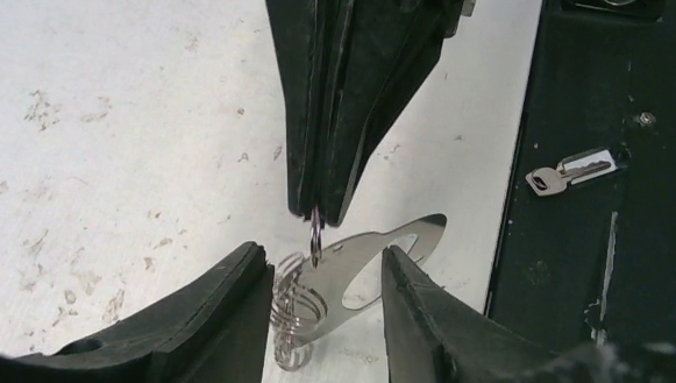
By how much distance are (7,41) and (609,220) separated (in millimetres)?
476

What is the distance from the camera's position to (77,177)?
0.36m

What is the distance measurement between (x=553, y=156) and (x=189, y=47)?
28.1 cm

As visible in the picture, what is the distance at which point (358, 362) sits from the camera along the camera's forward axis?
0.30 meters

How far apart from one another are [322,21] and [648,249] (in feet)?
0.89

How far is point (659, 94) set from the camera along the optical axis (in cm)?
34.3

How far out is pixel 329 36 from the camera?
138 millimetres

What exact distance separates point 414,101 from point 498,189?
0.280 ft

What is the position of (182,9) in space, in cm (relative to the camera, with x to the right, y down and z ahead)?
(-12.6, -14.7, 40.8)

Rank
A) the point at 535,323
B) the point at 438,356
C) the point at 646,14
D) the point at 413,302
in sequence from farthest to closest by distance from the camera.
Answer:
the point at 646,14 → the point at 535,323 → the point at 413,302 → the point at 438,356

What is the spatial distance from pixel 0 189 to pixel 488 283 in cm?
34.6

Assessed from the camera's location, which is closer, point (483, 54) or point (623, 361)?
point (623, 361)

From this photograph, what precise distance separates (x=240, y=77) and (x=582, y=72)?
248 mm

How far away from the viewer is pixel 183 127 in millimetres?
368

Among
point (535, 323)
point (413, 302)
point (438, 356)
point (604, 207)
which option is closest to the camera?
point (438, 356)

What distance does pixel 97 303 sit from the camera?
0.33 metres

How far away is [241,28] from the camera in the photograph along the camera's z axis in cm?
39.6

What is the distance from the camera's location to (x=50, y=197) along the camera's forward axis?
357mm

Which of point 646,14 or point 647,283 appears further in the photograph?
point 646,14

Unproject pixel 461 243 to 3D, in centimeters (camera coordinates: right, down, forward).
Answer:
(7.8, 3.3, 32.0)

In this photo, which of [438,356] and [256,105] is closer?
[438,356]

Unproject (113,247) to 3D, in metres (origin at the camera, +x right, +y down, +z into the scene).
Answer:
(-0.152, 0.038, 0.339)

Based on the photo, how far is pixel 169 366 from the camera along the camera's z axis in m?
0.07
